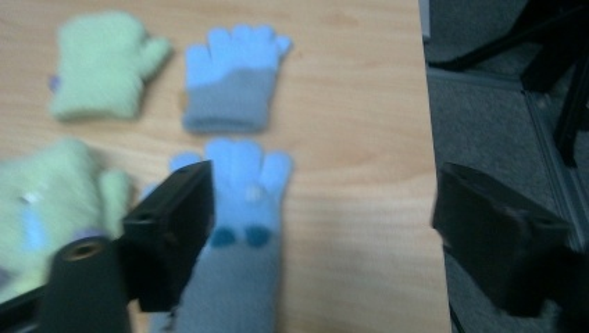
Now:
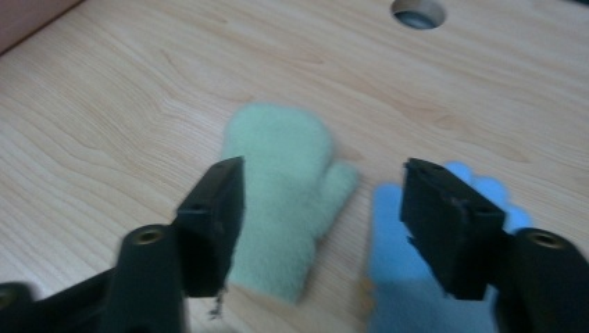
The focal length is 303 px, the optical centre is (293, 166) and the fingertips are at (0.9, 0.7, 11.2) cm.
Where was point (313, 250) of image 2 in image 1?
[141, 85]
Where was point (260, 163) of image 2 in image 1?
[88, 46]
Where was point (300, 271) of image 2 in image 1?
[132, 94]
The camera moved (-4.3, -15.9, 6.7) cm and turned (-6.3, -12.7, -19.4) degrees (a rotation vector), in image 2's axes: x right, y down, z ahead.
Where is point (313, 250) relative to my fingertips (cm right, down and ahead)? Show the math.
Match in image 1: (141, 85)
Lens distortion: small
With the camera's turn undone = (141, 85) rotated by (6.3, 12.7, 19.4) degrees = (251, 21)
Shift in y = 21 − 250 = -229 px
Pixels from centre = 21 − 166 = -145 px
Depth = (focal length × move down − pixels from centre × move ahead) ÷ shift = (303 × (-15.9) − (-145) × 6.7) ÷ (-229) = (-4817.7 − (-971.5)) ÷ (-229) = -3846.2 ÷ (-229) = 16.8 cm
Right of the camera = (x − centre x) × depth ÷ focal length = (313 − 293) × 16.8 ÷ 303 = 1.1 cm
Down from the camera = (y − centre y) × depth ÷ focal length = (250 − 166) × 16.8 ÷ 303 = 4.7 cm
From the fingertips = (right, down, depth) − fingertips = (1.1, 4.7, 16.8) − (0.9, 0.7, 11.2) = (0.2, 4.0, 5.6) cm
Is that point where the fingertips would close? no
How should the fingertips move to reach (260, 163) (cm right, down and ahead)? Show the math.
Match in image 1: (88, 46)
Lens distortion: small
With the camera's turn undone = (88, 46) rotated by (6.3, 12.7, 19.4) degrees = (217, -29)
Shift in y = -29 − 163 = -192 px
Pixels from centre = -29 − 166 = -195 px
Depth = (focal length × move down − pixels from centre × move ahead) ÷ shift = (303 × (-15.9) − (-195) × 6.7) ÷ (-192) = (-4817.7 − (-1306.5)) ÷ (-192) = -3511.2 ÷ (-192) = 18.3 cm
Right of the camera = (x − centre x) × depth ÷ focal length = (260 − 293) × 18.3 ÷ 303 = -2.0 cm
Down from the camera = (y − centre y) × depth ÷ focal length = (163 − 166) × 18.3 ÷ 303 = -0.2 cm
From the fingertips = (right, down, depth) − fingertips = (-2.0, -0.2, 18.3) − (0.9, 0.7, 11.2) = (-2.9, -0.9, 7.1) cm
Is that point where the fingertips would close? no
